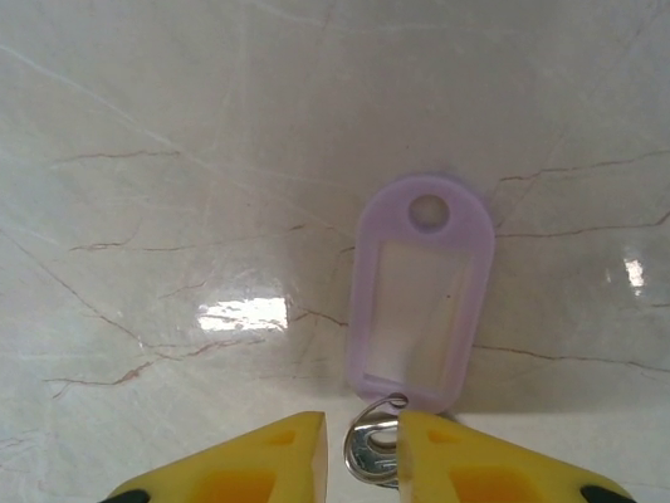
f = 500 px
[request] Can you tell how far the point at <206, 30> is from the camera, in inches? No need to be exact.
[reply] Its depth is about 3 inches.
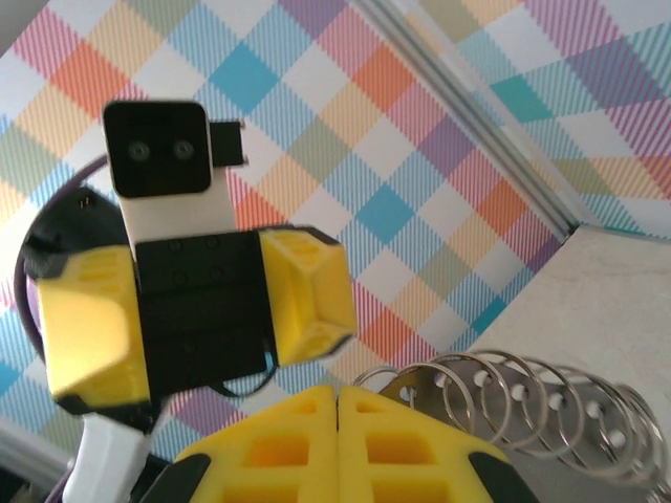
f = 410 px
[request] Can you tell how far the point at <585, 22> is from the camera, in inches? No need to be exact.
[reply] Its depth is about 18 inches.
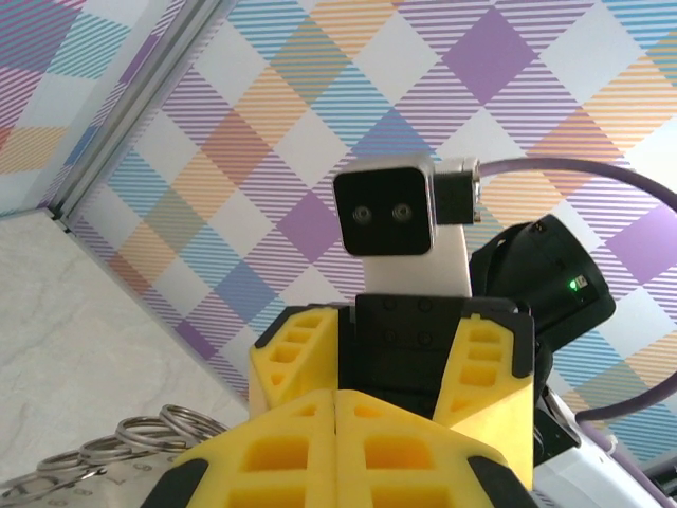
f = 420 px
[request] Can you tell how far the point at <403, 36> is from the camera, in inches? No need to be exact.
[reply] Its depth is about 22 inches.
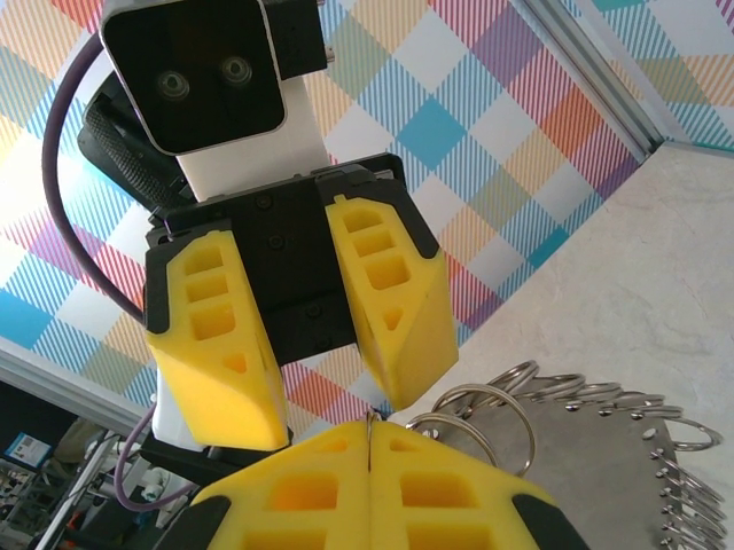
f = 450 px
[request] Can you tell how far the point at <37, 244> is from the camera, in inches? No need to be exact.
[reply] Its depth is about 29 inches.
